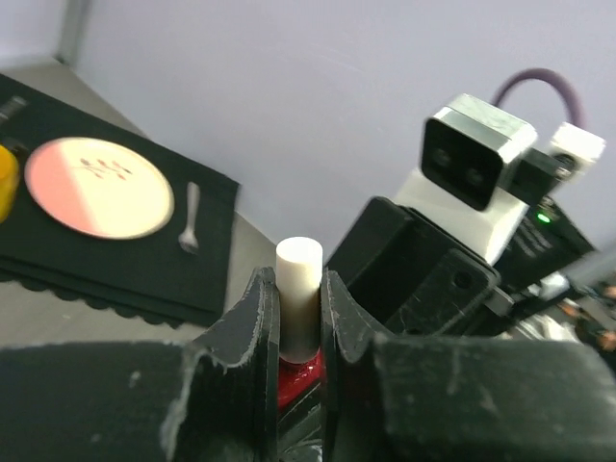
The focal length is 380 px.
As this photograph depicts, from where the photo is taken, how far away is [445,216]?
19.1 centimetres

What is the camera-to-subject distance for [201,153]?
2.630 ft

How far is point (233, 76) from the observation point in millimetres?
697

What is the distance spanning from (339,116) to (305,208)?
20.3 cm

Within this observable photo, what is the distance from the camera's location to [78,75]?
75.8 centimetres

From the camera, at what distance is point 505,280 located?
0.232 metres

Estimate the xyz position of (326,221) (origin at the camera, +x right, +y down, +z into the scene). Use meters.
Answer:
(0.037, -0.023, 0.787)

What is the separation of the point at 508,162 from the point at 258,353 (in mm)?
132

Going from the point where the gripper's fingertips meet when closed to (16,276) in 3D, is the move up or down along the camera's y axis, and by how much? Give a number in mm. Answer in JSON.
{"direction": "down", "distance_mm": 36}

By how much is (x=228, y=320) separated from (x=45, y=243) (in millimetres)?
524

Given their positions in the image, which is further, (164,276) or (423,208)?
(164,276)

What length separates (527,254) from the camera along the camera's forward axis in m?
0.222

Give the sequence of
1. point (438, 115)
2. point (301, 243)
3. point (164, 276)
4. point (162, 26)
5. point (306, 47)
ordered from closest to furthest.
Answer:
point (301, 243)
point (438, 115)
point (164, 276)
point (306, 47)
point (162, 26)

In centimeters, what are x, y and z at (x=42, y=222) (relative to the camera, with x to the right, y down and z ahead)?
(-36.6, -1.4, 51.3)

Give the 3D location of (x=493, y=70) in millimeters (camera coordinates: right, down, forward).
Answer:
(276, -243, 560)

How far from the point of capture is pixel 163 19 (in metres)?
0.685

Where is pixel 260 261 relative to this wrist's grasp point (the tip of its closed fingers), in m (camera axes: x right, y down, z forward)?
(-0.090, 0.036, 0.577)

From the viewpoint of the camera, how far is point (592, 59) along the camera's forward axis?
0.514 metres

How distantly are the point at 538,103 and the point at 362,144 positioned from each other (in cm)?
27.8

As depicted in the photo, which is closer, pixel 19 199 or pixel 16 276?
pixel 16 276

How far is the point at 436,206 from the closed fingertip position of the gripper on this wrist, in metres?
0.088

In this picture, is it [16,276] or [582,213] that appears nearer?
[16,276]

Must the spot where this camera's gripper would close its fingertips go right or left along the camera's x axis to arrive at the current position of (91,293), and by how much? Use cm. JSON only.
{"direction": "left", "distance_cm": 28.5}

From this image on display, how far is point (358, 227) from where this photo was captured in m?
0.186

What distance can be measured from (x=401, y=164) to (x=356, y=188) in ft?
0.319

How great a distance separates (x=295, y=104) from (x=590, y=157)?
0.581 metres

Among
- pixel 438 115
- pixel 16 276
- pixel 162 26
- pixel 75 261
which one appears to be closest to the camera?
pixel 438 115
